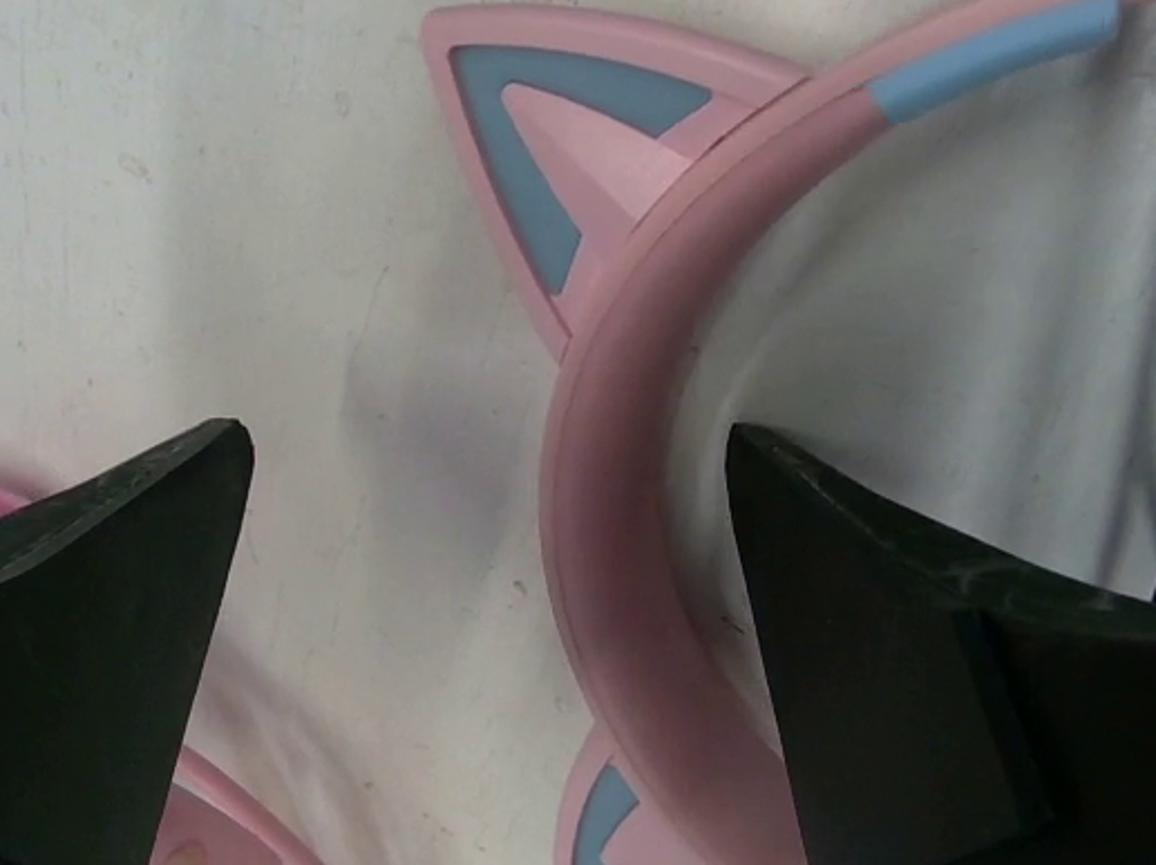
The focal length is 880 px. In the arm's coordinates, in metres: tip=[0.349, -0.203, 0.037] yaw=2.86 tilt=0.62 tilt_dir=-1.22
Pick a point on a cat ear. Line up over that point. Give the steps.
Cat ear: at (580, 112)
Spot straight below the gripper: (527, 398)
Offset right in the picture ≈ 0.020 m
Offset up in the picture ≈ 0.057 m
Picture right, in the arm's axes = (cos(yaw), sin(yaw)) = (cos(2.86), sin(2.86)) = (-0.961, 0.278)
Picture up, in the arm's axes = (-sin(yaw), cos(yaw)) = (-0.278, -0.961)
Move = offset right × picture right + offset up × picture up = 0.020 × (-0.961, 0.278) + 0.057 × (-0.278, -0.961) = (-0.035, -0.049) m
New position = tip + move = (0.349, -0.203) + (-0.035, -0.049) = (0.314, -0.252) m
Distance to move = √((-0.035)² + (-0.049)²) = 0.060 m
Lined up before moving (within 0.02 m)? 0.060 ≥ 0.02, so no
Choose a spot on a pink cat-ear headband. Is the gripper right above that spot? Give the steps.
Pink cat-ear headband: at (633, 153)
Spot straight below the gripper: (527, 398)
Offset right in the picture ≈ 0.027 m
Offset up in the picture ≈ 0.053 m
Picture right, in the arm's axes = (cos(yaw), sin(yaw)) = (cos(2.86), sin(2.86)) = (-0.961, 0.278)
Picture up, in the arm's axes = (-sin(yaw), cos(yaw)) = (-0.278, -0.961)
Move = offset right × picture right + offset up × picture up = 0.027 × (-0.961, 0.278) + 0.053 × (-0.278, -0.961) = (-0.041, -0.043) m
New position = tip + move = (0.349, -0.203) + (-0.041, -0.043) = (0.308, -0.246) m
Distance to move = √((-0.041)² + (-0.043)²) = 0.059 m
Lined up (within 0.02 m)? 0.059 ≥ 0.02, so no
